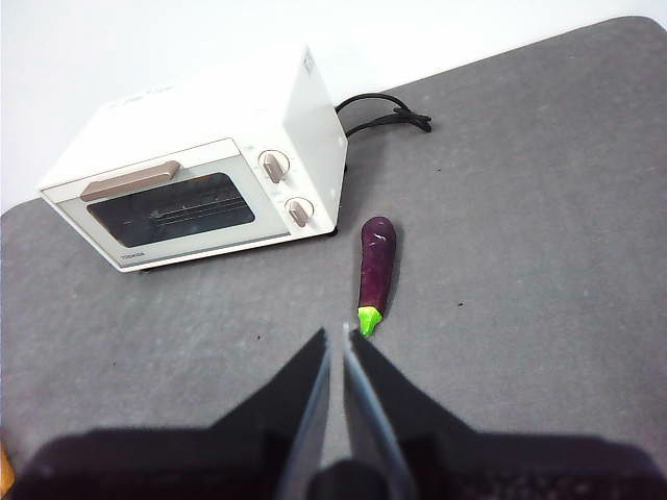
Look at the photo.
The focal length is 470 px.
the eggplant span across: 39 mm.
